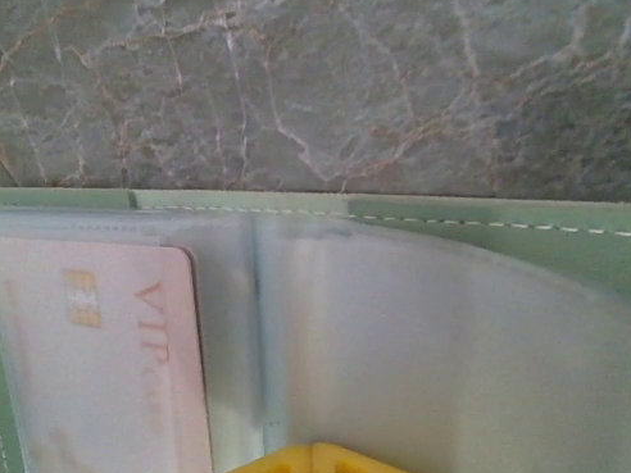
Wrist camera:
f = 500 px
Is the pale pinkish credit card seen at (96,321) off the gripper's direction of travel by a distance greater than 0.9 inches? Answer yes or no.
Yes.

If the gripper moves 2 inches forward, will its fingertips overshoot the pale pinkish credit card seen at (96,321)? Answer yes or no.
Yes.

